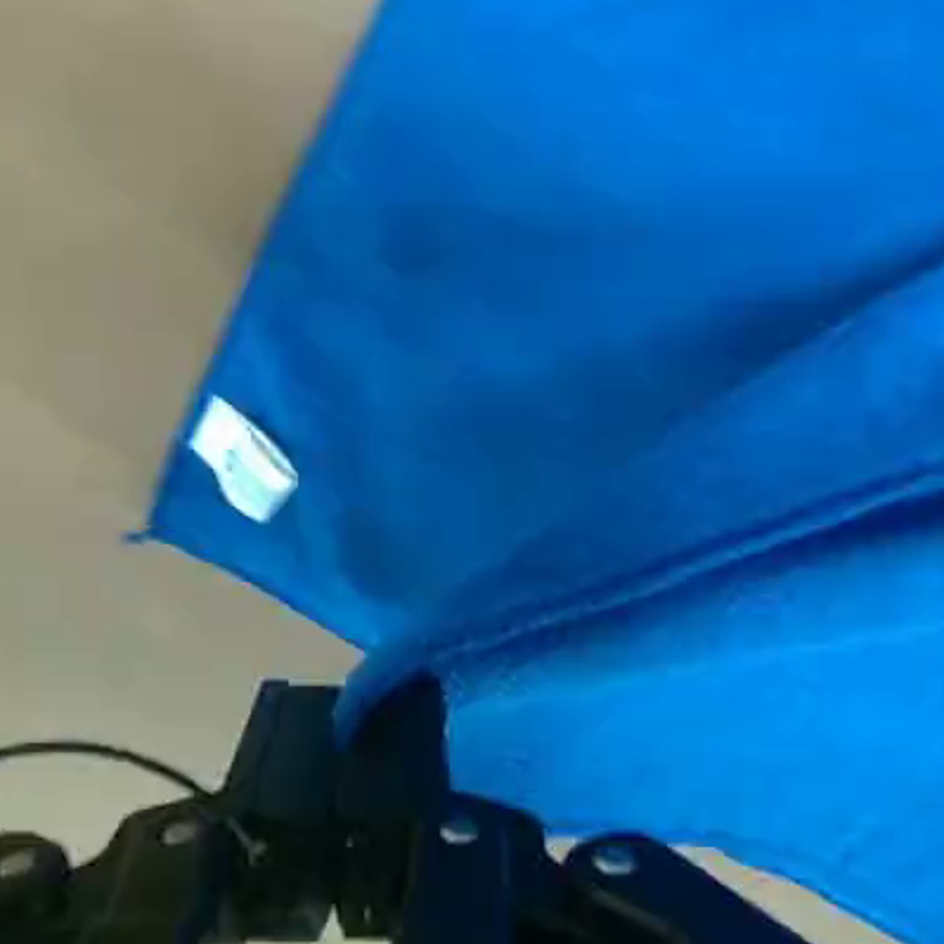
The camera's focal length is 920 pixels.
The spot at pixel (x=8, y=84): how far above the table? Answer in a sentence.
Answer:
Measured up from the table, the spot at pixel (x=8, y=84) is at 0.0cm.
